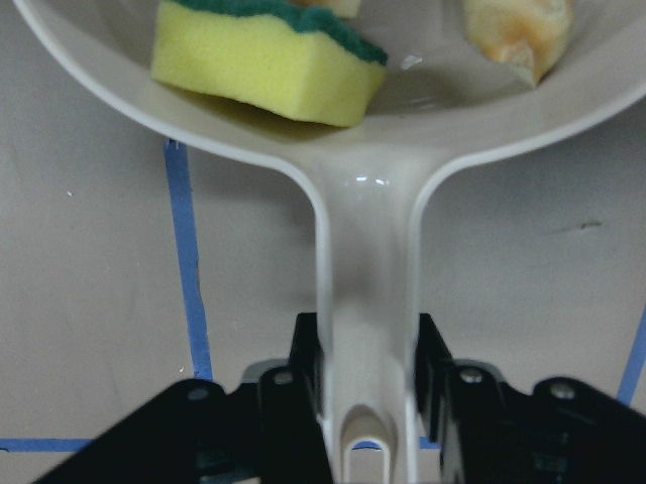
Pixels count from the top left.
point [152, 278] depth value ... 22.4 cm.
which farther point [562, 404] or point [137, 137] ... Point [137, 137].
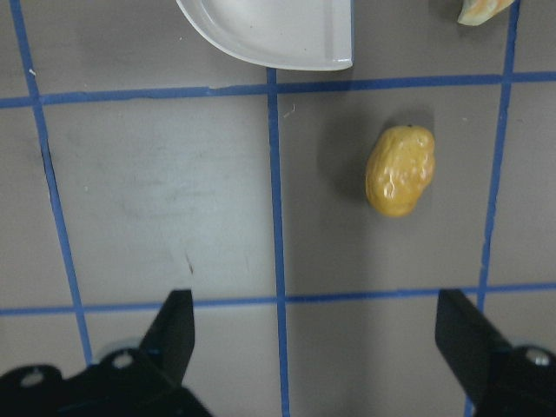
point [76, 240] depth value ... 44.2 cm.
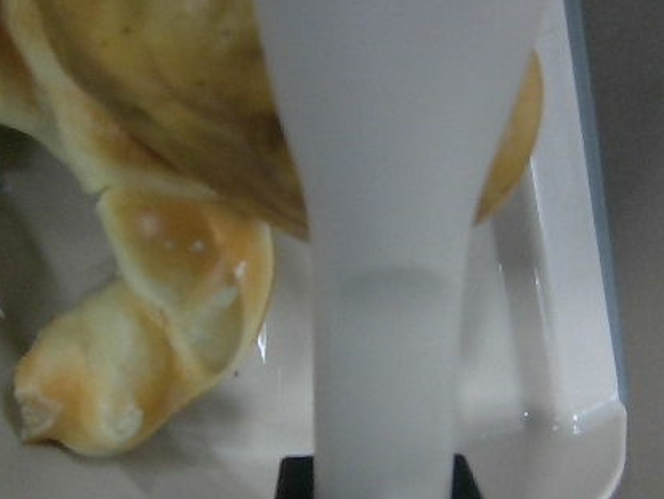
point [416, 40] depth value ... 10.5 cm.
